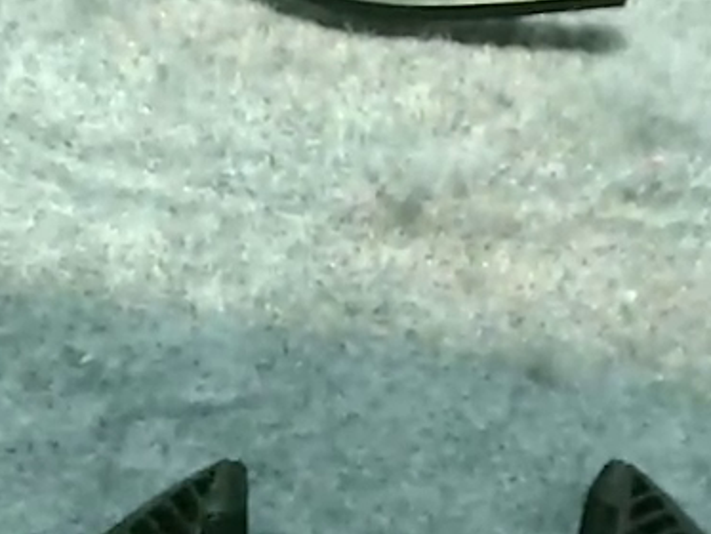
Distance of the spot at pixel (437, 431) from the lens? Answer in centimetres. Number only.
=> 13.1
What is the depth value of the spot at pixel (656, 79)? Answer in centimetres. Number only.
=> 14.1
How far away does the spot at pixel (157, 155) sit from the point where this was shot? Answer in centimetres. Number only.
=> 14.2
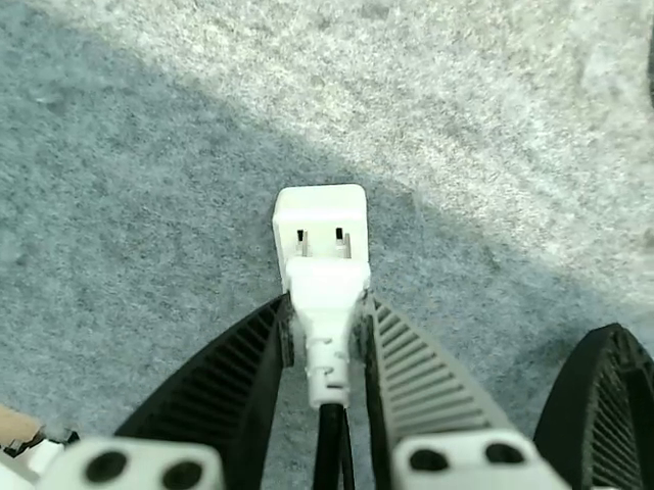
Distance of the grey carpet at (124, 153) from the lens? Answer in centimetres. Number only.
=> 15.6
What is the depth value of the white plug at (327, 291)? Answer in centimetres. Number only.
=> 13.0
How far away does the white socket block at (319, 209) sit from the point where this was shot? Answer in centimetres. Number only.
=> 13.6
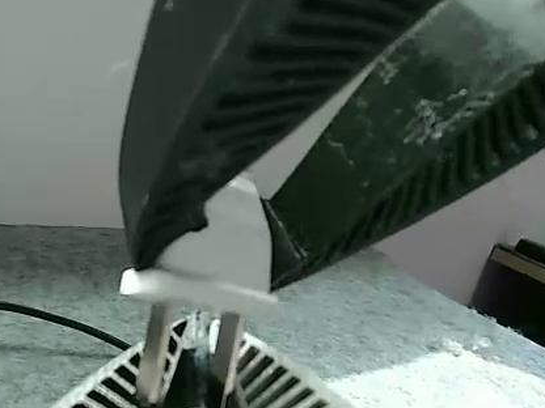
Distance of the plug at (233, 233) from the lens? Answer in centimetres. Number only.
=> 9.5
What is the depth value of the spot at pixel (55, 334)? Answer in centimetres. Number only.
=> 28.5
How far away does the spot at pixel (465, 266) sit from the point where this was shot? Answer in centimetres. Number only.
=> 100.5
